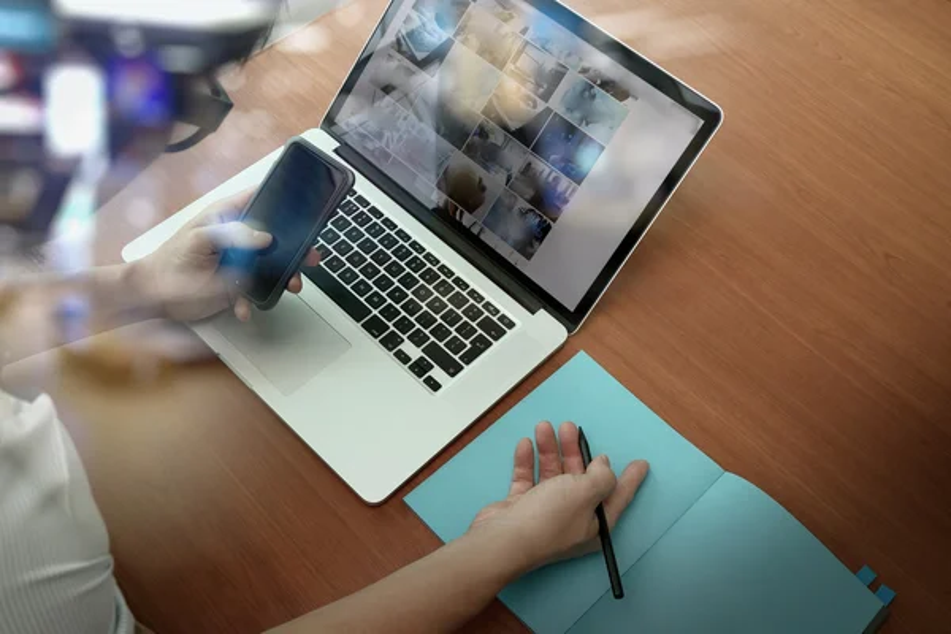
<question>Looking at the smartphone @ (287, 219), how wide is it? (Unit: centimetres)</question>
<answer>7 centimetres</answer>
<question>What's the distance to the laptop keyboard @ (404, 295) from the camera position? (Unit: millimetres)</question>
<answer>1295 millimetres</answer>
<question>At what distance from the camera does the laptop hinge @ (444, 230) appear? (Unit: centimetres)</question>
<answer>134 centimetres</answer>
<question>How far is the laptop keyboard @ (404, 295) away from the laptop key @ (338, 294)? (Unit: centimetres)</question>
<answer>7 centimetres</answer>
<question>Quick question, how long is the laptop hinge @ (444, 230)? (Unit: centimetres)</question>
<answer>28 centimetres</answer>
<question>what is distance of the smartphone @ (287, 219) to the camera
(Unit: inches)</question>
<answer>49 inches</answer>
